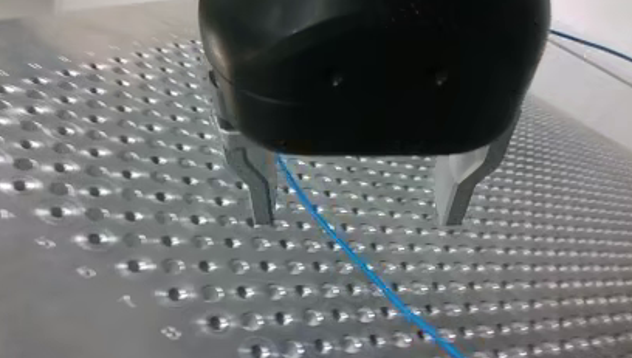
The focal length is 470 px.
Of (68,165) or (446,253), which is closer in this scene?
(68,165)

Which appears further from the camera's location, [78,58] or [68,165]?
[78,58]

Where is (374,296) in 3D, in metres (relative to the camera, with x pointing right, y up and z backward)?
(0.029, -0.058, -0.231)

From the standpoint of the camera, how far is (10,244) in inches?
6.85

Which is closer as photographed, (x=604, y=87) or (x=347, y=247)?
(x=347, y=247)

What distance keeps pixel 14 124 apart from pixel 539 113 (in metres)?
0.605

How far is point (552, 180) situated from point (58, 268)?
1.425ft

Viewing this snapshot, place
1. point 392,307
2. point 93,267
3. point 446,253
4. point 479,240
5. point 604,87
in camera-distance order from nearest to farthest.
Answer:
point 93,267, point 392,307, point 446,253, point 479,240, point 604,87

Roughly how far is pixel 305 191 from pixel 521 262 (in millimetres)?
157

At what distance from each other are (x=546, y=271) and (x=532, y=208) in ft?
0.275

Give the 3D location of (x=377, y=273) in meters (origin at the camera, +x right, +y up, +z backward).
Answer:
(0.032, -0.050, -0.245)

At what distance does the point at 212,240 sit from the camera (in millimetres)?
216

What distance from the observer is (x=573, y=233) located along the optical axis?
15.09 inches

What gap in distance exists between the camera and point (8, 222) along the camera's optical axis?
18.1cm

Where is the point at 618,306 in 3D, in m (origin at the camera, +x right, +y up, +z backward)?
(0.210, -0.088, -0.322)

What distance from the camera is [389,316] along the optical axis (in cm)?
22.5

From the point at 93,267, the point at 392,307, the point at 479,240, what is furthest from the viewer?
the point at 479,240

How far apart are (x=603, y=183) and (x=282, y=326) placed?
46.5 cm

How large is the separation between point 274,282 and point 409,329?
6.9 cm

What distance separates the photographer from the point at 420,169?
0.362 meters

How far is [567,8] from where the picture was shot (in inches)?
43.71

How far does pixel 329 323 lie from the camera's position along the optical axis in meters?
0.206

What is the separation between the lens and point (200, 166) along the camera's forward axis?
0.835 feet
